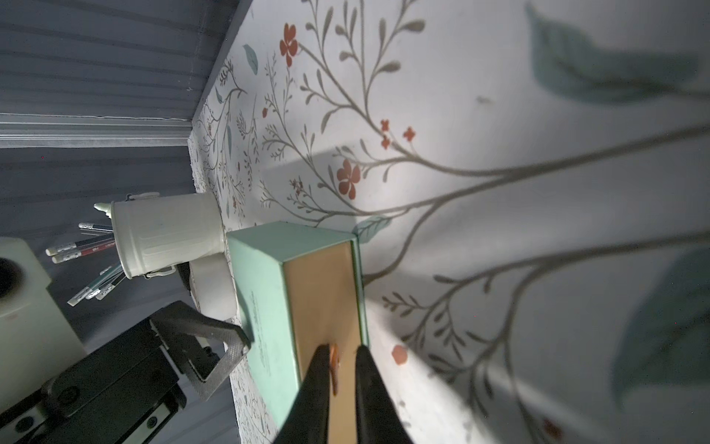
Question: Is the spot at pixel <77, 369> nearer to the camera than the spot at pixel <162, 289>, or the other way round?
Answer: The spot at pixel <77, 369>.

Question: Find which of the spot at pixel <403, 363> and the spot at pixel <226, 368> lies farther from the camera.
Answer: The spot at pixel <226, 368>.

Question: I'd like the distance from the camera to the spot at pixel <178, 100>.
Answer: ~17.1 inches.

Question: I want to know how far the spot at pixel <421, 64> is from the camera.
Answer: ~2.7 inches.

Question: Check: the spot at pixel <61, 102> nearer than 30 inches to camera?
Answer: Yes.

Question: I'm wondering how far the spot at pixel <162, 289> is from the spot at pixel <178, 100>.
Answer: ~15.8 inches.

